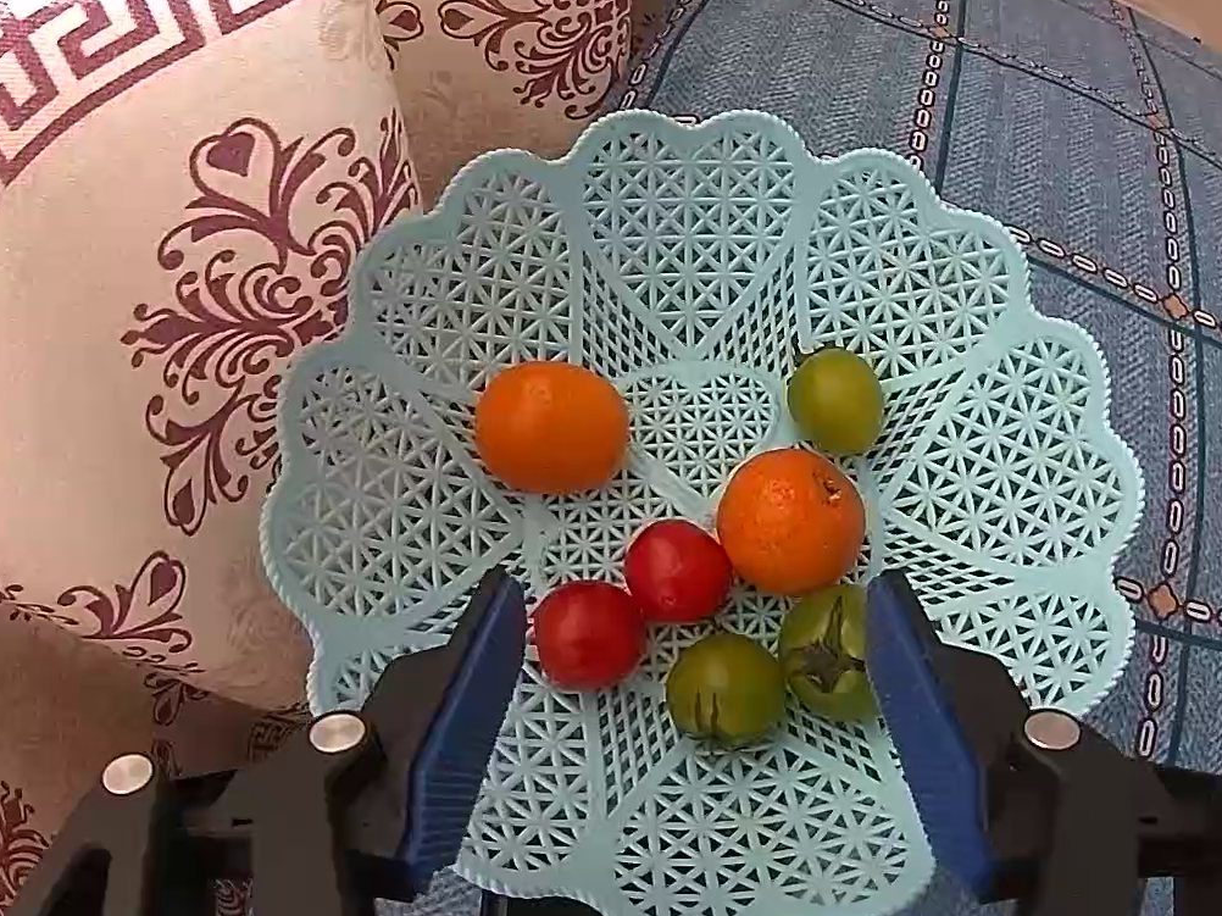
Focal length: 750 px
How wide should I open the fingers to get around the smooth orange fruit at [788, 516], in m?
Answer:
0.036 metres
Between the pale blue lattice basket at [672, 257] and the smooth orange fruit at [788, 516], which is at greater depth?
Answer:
the pale blue lattice basket
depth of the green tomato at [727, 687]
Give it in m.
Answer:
0.168 metres
